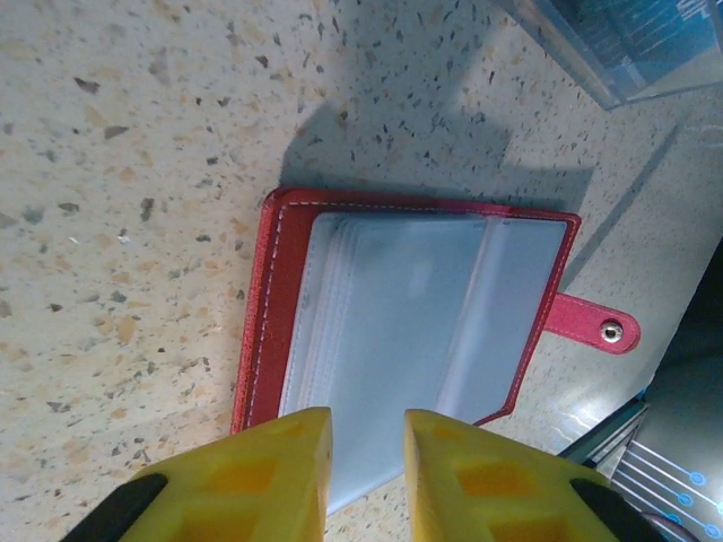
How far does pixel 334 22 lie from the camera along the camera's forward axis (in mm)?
91

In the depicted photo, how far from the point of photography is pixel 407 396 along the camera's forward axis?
144 millimetres

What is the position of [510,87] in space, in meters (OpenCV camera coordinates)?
(0.047, -0.058, 0.139)

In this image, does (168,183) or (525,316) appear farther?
(525,316)

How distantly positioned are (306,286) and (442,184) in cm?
5.8

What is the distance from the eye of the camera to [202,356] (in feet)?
0.33

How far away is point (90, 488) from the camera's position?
0.309ft

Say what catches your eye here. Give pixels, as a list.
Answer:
- clear plastic box (633, 45)

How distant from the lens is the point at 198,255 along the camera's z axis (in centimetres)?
9.1

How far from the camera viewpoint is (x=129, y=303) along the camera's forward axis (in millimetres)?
85

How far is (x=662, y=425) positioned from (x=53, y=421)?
0.75 meters

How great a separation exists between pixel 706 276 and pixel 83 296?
69.4 centimetres

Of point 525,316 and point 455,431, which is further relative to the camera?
point 525,316

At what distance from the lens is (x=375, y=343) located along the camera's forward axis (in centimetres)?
12.0

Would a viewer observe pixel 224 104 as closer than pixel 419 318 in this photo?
Yes

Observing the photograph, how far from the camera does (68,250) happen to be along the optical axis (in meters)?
0.07

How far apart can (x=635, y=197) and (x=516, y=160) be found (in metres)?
0.15

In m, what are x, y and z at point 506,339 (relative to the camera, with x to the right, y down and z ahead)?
(0.063, 0.030, 0.190)
